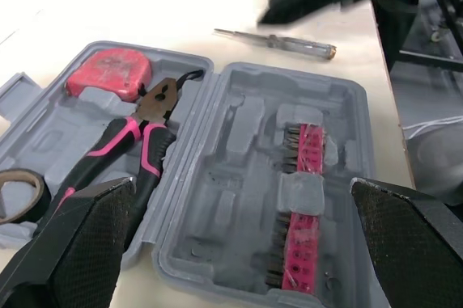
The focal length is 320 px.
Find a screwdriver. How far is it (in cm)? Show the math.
Pixel: (293, 44)
Edge pixels: (214, 28), (334, 53)
Apparent size = sqrt((334 - 214)**2 + (53 - 28)**2) = 123 px
Physical size ~ 13.1 cm
Distance = focal length * physical size / apparent size = 320 * 13.1 / 123 = 34.1 cm
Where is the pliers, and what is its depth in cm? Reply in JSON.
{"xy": [146, 124], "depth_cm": 23.7}
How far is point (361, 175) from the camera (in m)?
0.212
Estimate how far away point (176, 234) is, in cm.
17.7
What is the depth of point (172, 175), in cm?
20.1
